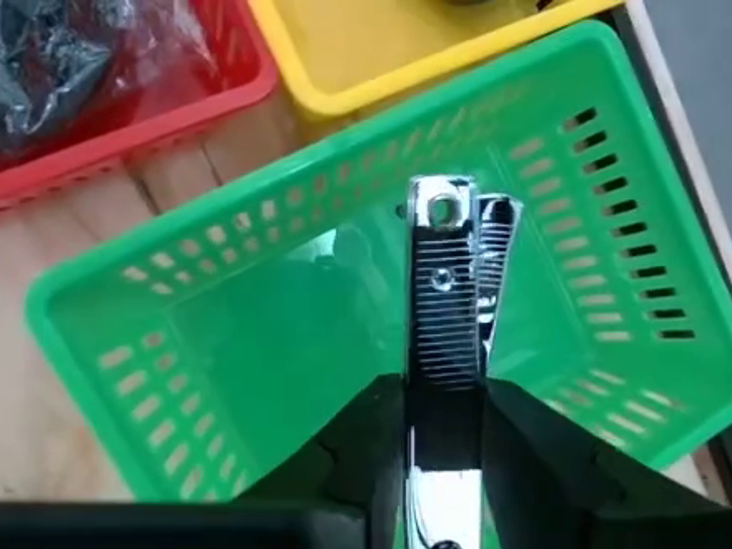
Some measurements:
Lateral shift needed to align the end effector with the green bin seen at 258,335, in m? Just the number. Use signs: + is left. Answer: +0.054
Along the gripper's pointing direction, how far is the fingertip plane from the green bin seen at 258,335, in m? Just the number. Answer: 0.063
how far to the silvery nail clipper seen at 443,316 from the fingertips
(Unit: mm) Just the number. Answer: 20
